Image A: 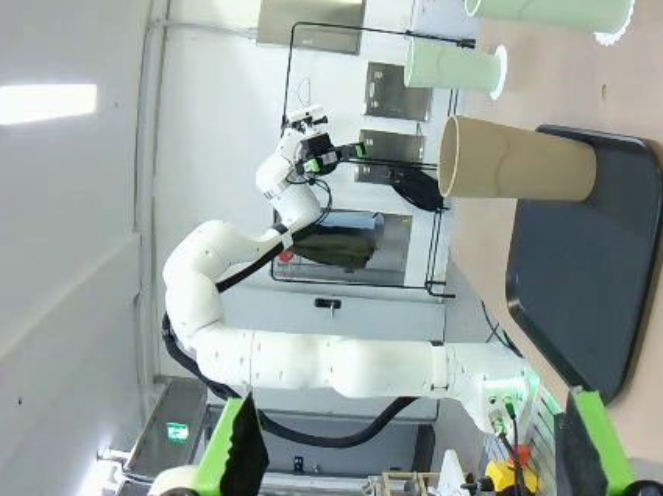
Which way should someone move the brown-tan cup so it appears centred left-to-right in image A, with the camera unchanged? left
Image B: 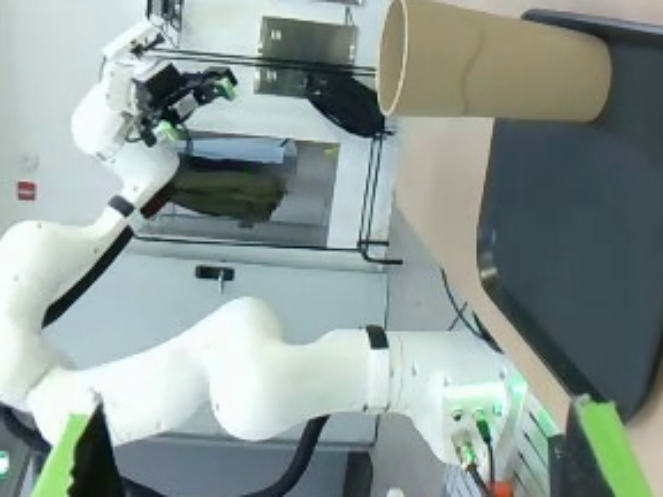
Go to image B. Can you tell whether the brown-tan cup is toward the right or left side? right
